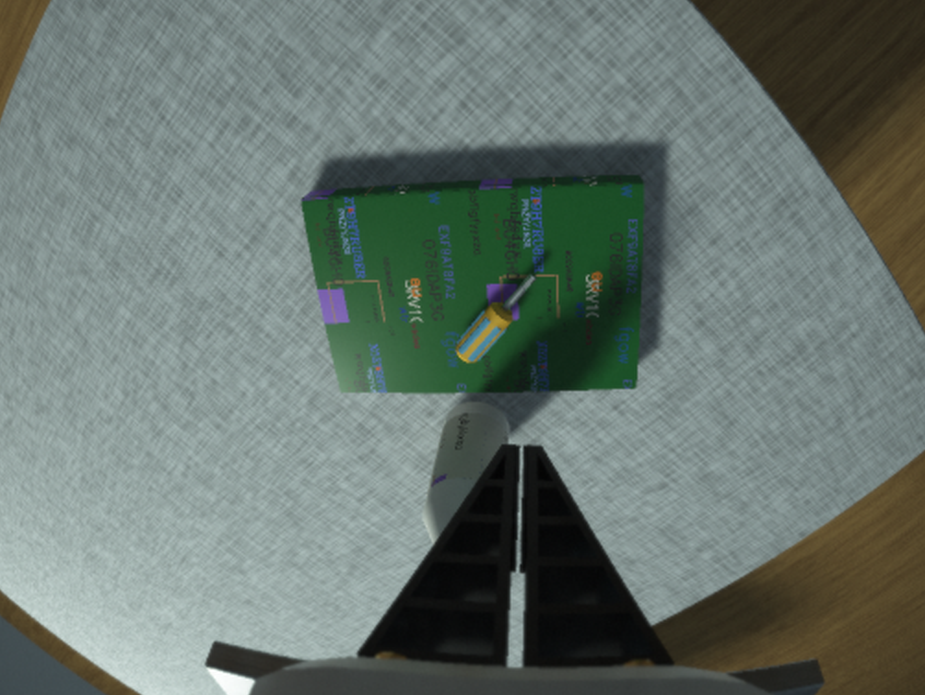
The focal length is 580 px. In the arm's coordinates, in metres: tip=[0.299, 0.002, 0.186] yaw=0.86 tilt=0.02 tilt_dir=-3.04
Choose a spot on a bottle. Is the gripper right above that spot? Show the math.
Bottle: at (461, 459)
Going straight down, the gripper lands at: (536, 191)
Gap right in the picture ≈ -0.046 m
Gap up in the picture ≈ -0.178 m
Picture right, in the arm's axes = (cos(yaw), sin(yaw)) = (cos(0.86), sin(0.86)) = (0.652, 0.758)
Picture up, in the arm's axes = (-sin(yaw), cos(yaw)) = (-0.758, 0.652)
Move = gap right * picture right + gap up * picture up = -0.046 * (0.652, 0.758) + (-0.178) * (-0.758, 0.652) = (0.105, -0.151) m
New position = tip + move = (0.299, 0.002) + (0.105, -0.151) = (0.404, -0.149) m
Length of the move = sqrt(0.105^2 + (-0.151)^2) = 0.184 m
Lined up (within 0.02 m)? 0.184 >= 0.02, so no
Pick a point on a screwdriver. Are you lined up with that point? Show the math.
Screwdriver: at (489, 325)
Going straight down, the gripper lands at: (536, 191)
Gap right in the picture ≈ -0.028 m
Gap up in the picture ≈ -0.087 m
Picture right, in the arm's axes = (cos(yaw), sin(yaw)) = (cos(0.86), sin(0.86)) = (0.652, 0.758)
Picture up, in the arm's axes = (-sin(yaw), cos(yaw)) = (-0.758, 0.652)
Move = gap right * picture right + gap up * picture up = -0.028 * (0.652, 0.758) + (-0.087) * (-0.758, 0.652) = (0.048, -0.078) m
New position = tip + move = (0.299, 0.002) + (0.048, -0.078) = (0.347, -0.076) m
Length of the move = sqrt(0.048^2 + (-0.078)^2) = 0.092 m
Lined up (within 0.02 m)? 0.092 >= 0.02, so no
